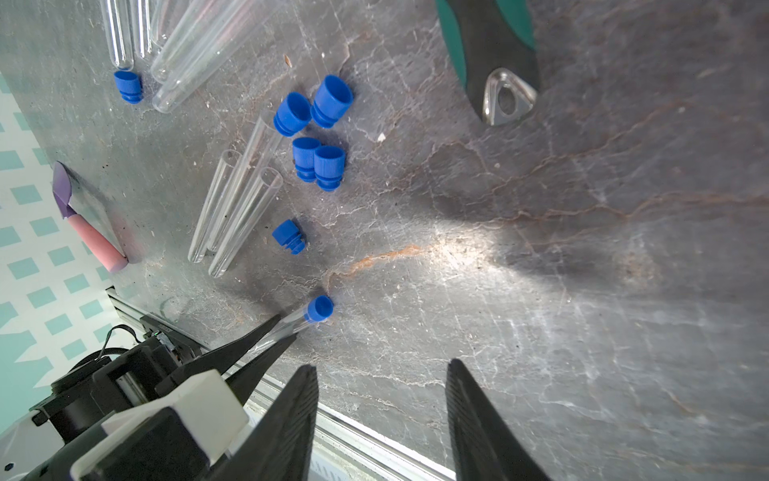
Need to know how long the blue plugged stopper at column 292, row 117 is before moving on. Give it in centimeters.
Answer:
Best guess, 2.2 cm.
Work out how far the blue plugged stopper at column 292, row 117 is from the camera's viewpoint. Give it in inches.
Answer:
Estimated at 5.4 in.
